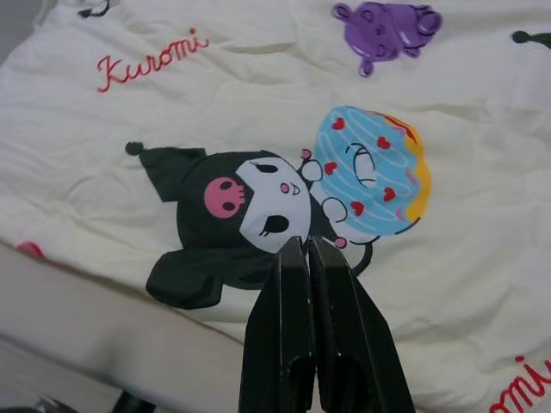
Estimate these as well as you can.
Quick one: depth of the spot at pixel (384, 256)? Give it in centimeters. Answer in JSON.

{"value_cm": 30.8}

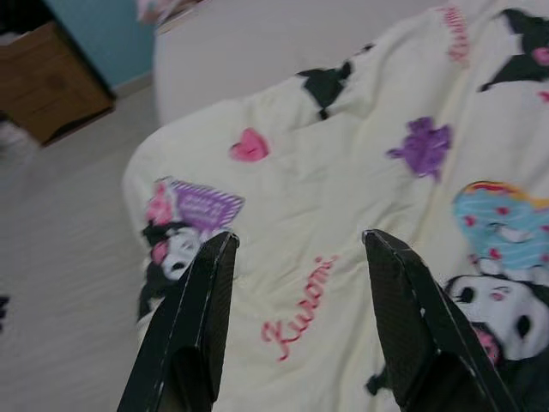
Quick one: depth of the spot at pixel (233, 148)? Give it in centimeters. Answer in JSON.

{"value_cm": 61.2}

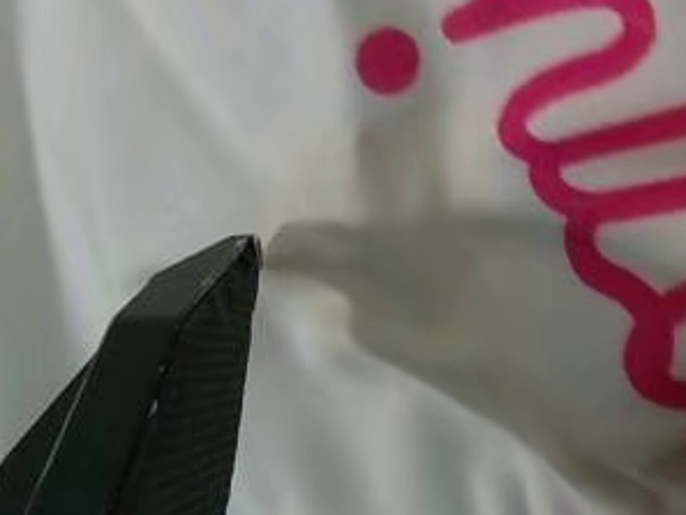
Quick one: depth of the spot at pixel (211, 372)? Give it in centimeters. Answer in JSON.

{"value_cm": 9.5}

